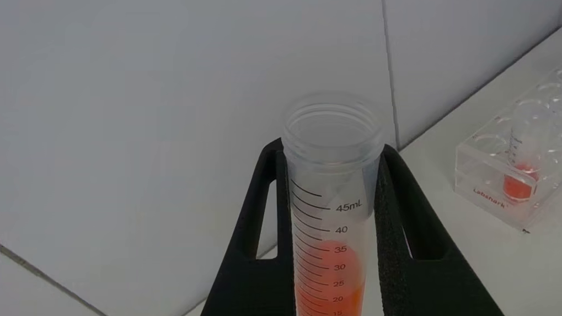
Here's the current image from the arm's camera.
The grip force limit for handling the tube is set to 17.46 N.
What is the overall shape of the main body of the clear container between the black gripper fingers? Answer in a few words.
A long, narrow cylinder

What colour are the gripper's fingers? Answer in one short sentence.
The gripper's fingers are black.

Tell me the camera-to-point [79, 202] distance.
Approx. 28.6 cm.

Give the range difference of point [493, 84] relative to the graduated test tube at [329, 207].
Approx. 38.5 cm.

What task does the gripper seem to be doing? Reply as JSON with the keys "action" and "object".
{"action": "holding", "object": "capped graduated tube"}

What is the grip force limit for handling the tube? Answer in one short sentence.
The grip force limit is 17.46 N.

